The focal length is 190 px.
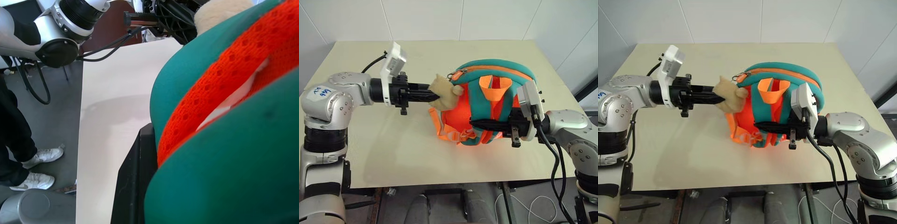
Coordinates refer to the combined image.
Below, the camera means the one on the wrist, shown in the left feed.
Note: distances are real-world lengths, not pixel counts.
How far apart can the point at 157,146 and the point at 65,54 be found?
1.018 ft

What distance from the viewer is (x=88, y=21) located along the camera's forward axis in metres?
0.29

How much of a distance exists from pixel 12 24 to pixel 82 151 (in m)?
0.21

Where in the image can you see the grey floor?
[51, 117]

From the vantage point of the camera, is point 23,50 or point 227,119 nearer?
point 227,119

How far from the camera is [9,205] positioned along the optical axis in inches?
14.09

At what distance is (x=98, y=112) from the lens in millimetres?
378

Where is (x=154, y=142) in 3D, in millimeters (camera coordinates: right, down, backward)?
(3, 12, -73)

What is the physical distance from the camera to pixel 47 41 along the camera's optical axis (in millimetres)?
288

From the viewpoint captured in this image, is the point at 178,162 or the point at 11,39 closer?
the point at 178,162

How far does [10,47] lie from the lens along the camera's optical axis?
267 millimetres

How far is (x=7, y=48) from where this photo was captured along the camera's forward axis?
0.872ft

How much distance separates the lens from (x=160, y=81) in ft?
0.24

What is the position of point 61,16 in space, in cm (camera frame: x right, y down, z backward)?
(-13.1, -14.6, -27.8)

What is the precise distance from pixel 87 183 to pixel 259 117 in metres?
0.27

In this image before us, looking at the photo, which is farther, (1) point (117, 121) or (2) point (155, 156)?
(1) point (117, 121)

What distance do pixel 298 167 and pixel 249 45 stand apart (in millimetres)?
35

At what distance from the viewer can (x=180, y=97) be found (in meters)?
0.06
